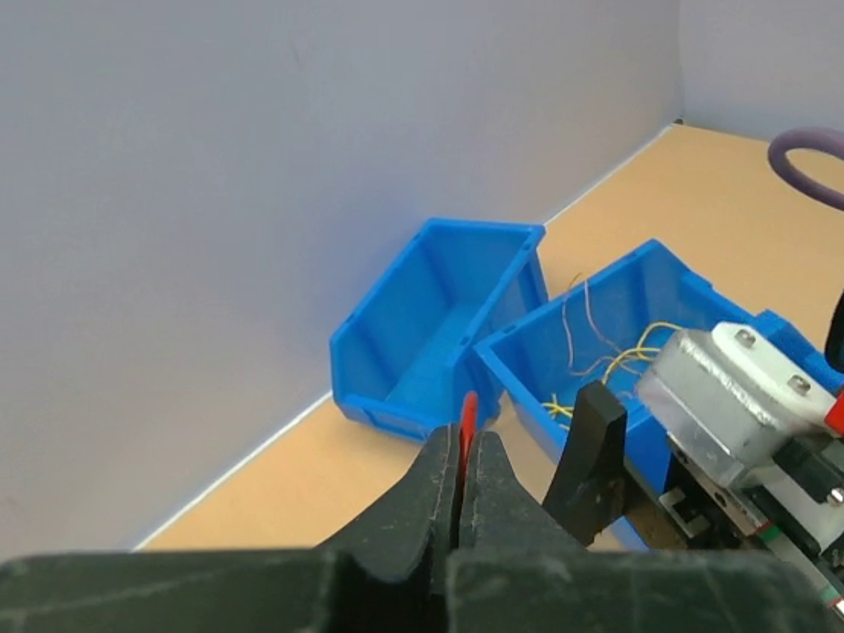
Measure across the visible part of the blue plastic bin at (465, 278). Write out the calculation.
True span ≈ 24.7 cm
Opposite edges: (390, 432), (480, 223)
Span in pixels = √((480 − 390)² + (432 − 223)²) = 228 px
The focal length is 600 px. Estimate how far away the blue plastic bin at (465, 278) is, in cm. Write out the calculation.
Distance = focal length × true span / span in pixels = 600 × 24.7 / 228 = 65.0 cm
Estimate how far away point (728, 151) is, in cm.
81.9
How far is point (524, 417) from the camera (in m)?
0.552
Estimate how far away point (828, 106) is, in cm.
74.5
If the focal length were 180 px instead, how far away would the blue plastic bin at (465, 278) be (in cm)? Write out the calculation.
Distance = focal length × true span / span in pixels = 180 × 24.7 / 228 = 19.5 cm
